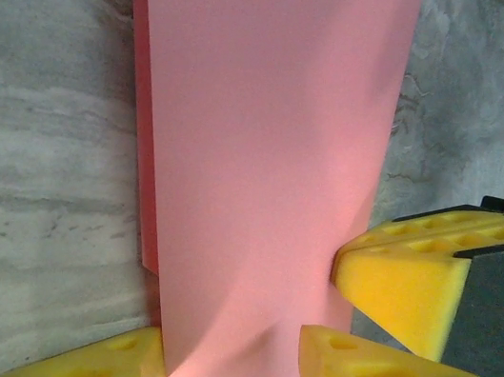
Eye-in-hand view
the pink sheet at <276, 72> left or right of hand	right
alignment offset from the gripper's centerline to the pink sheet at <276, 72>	1.1 cm to the right; 6.2 cm up
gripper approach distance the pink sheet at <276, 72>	2.8 cm
